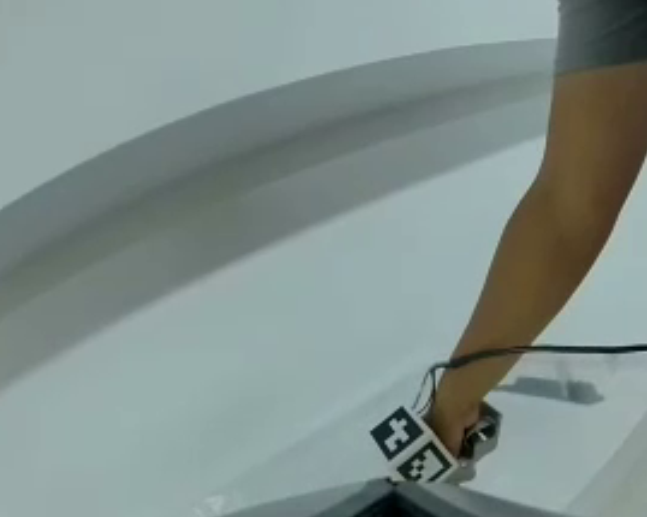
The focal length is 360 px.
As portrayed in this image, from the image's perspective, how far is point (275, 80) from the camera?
45.7 centimetres

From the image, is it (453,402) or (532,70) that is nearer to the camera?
(453,402)

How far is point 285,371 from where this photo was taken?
1.815 feet

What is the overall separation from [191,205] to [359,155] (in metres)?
0.287

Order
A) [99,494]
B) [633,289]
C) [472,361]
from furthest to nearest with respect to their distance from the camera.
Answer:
[633,289]
[99,494]
[472,361]

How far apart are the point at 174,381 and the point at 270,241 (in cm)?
25.8

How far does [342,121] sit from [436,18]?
0.232 metres

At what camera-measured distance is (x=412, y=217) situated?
2.037ft

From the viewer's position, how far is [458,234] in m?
0.631

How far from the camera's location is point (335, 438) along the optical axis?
54.5 centimetres

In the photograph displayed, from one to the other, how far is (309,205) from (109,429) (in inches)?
18.45

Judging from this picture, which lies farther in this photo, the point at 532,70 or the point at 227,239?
the point at 532,70

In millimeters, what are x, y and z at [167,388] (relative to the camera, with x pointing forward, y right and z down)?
(522, -241, 190)

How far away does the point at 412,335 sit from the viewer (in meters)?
0.593

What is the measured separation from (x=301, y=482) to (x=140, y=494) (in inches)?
10.15

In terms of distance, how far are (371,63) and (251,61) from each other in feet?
0.552

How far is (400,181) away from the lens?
2.053 feet

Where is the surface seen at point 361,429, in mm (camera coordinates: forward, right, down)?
(554, 57, 281)

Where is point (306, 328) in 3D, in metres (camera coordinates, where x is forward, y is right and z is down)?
(0.568, -0.028, 0.109)

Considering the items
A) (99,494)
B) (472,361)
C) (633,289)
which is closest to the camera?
(472,361)

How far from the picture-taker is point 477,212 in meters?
0.644

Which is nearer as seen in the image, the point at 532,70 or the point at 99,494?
the point at 99,494

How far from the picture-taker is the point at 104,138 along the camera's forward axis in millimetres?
412
